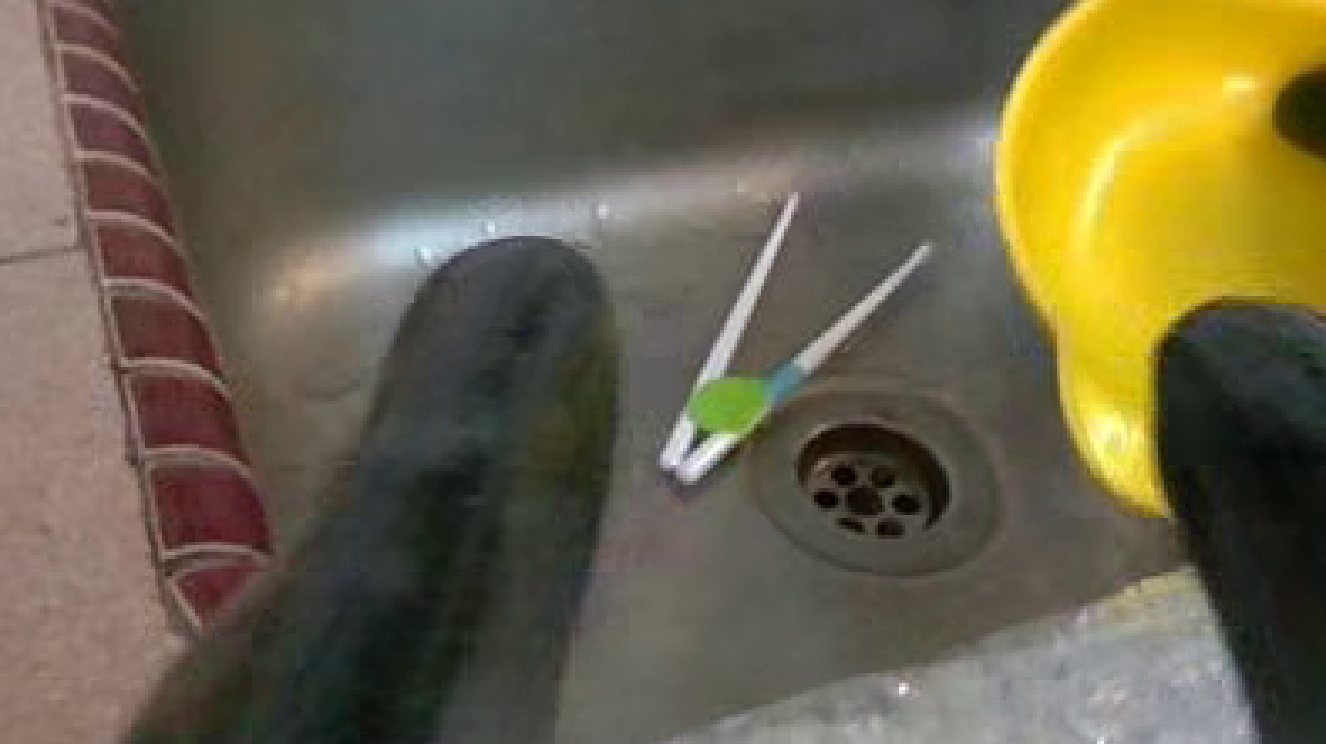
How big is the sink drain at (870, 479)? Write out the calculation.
Real size ≈ 7.8 cm
Endpoints: (758, 479), (994, 479)
Size in pixels = 994 − 758 = 236 px
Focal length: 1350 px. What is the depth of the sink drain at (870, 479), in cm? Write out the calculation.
Distance = focal length × real size ÷ size in pixels = 1350 × 7.8 ÷ 236 = 44.6 cm
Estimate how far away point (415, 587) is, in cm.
6.5
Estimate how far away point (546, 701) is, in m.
0.079
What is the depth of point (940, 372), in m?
0.478
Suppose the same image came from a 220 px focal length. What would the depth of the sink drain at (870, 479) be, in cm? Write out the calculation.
Distance = focal length × real size ÷ size in pixels = 220 × 7.8 ÷ 236 = 7.3 cm
